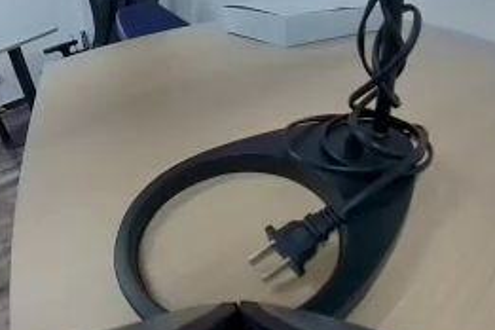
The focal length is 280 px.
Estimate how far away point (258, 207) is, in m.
0.18
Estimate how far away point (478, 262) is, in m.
0.13
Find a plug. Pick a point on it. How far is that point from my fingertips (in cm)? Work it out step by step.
Where the fingertips would meet: pixel (227, 300), depth: about 10.7 cm
Plug: pixel (300, 238), depth: about 14.3 cm
Forward = object depth - fingertip depth = 14.3 - 10.7 = 3.6 cm
Right of the fingertips: about 3.5 cm
Down from the fingertips: about -1.6 cm
Distance = sqrt(forward^2 + right^2 + down^2) = sqrt(3.6^2 + 3.5^2 + (-1.6)^2) = 5.3 cm
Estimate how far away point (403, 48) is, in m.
0.15
